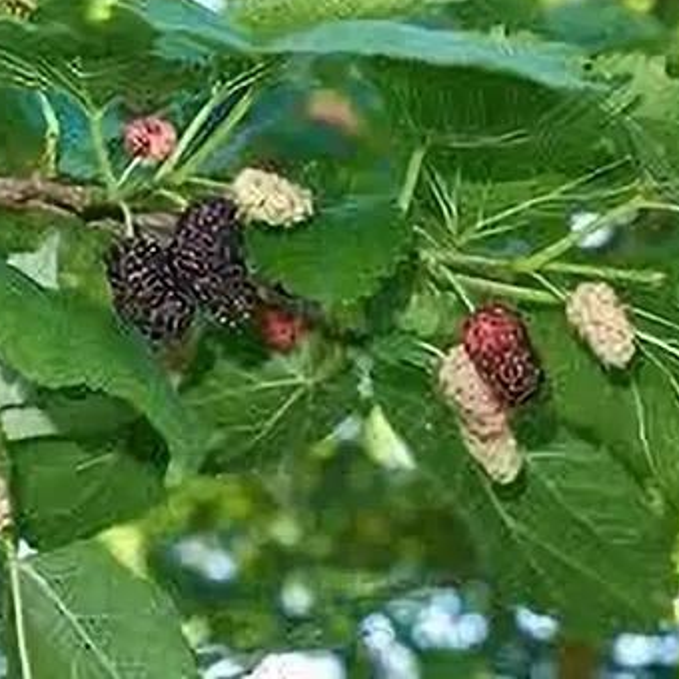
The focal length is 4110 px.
### What's the real length of the white unripe mulberry at (480,418), longest dimension? Give it in metres.
0.026 m

### The dark purple mulberry at (212,260), length end to end? Give it in metres.
0.022 m

### I'm about to grab the dark purple mulberry at (212,260). How wide is it? Give it in metres.
0.013 m

### Looking at the picture, what's the actual width of the white unripe mulberry at (480,418)? Give it in metres.
0.009 m

### Depth check: which is nearer the camera, the large green leaf at (372,42) or the green leaf at (546,520)?
The large green leaf

### i need the depth for the berry cluster at (184,274)
Give it in metres.
0.701 m

### Find the depth of the white unripe mulberry at (480,418). Give it in metres.
0.749 m

